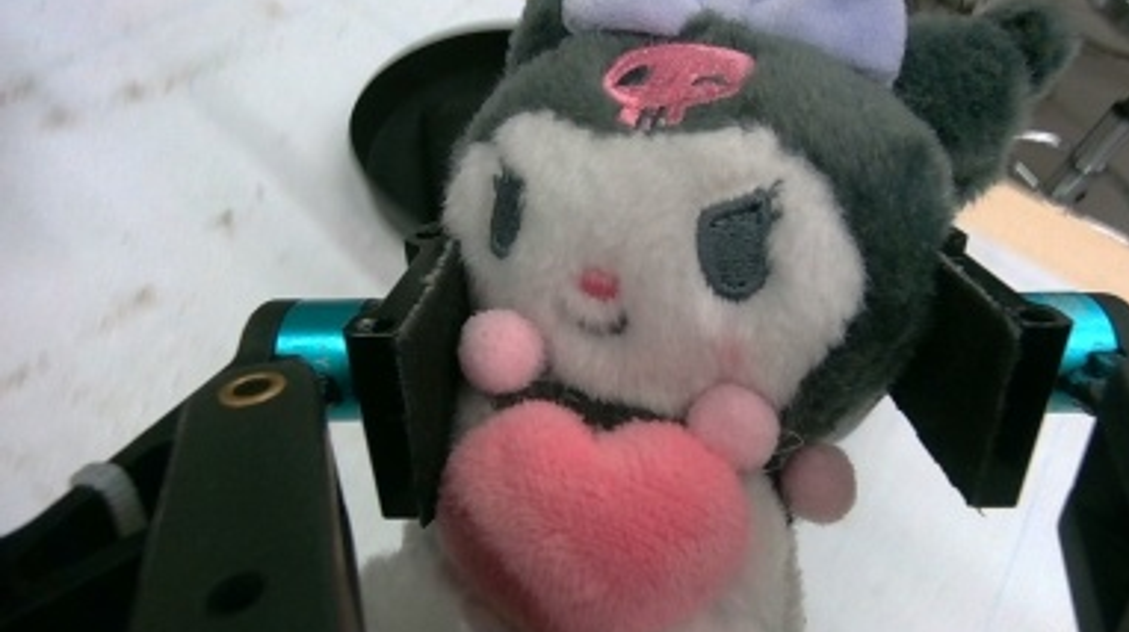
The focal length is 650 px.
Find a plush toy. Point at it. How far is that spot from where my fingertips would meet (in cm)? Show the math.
Where the fingertips would meet: pixel (676, 329), depth ≈ 11.2 cm
Plush toy: pixel (737, 140), depth ≈ 8.4 cm
Ahead = object depth − fingertip depth = 8.4 − 11.2 = -2.8 cm
Right of the fingertips ≈ 0.6 cm
Down from the fingertips ≈ -2.6 cm
Total distance = √(ahead² + right² + down²) = √((-2.8)² + 0.6² + (-2.6)²) = 3.9 cm
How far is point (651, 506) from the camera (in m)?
0.07
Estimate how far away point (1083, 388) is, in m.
0.08
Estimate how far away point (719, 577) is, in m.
0.07
